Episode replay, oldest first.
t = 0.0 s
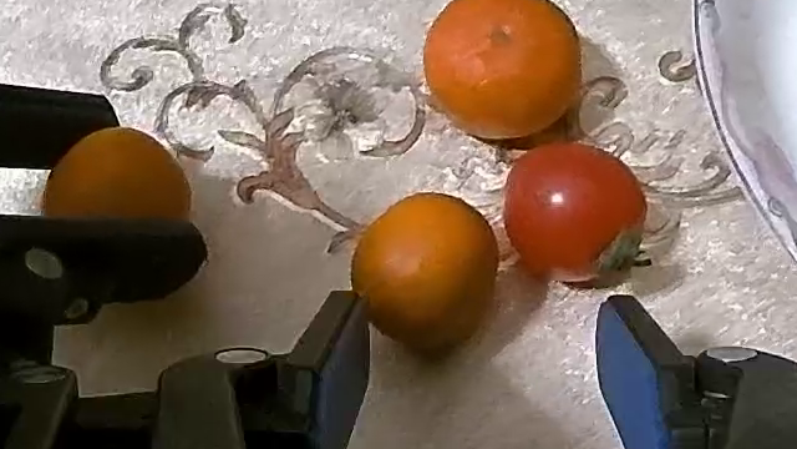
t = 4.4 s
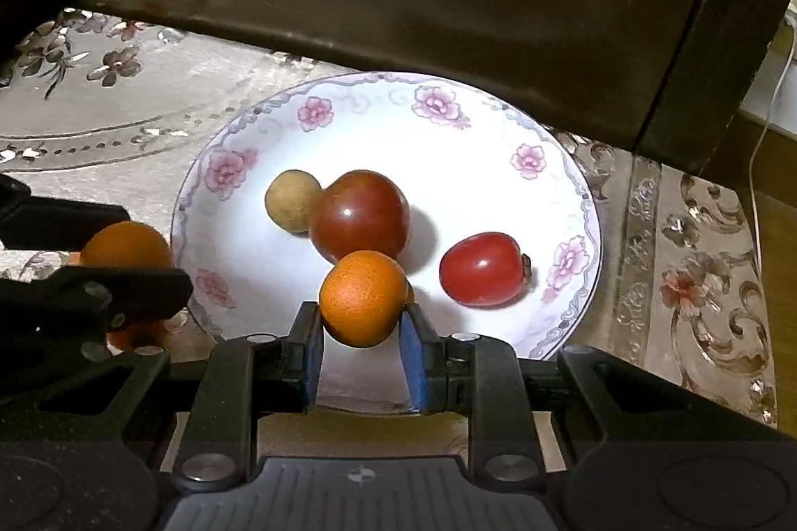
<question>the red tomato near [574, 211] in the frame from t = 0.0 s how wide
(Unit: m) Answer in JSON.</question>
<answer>{"result_m": 0.03}</answer>
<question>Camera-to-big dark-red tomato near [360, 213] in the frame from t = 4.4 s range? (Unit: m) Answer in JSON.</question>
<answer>{"result_m": 0.20}</answer>
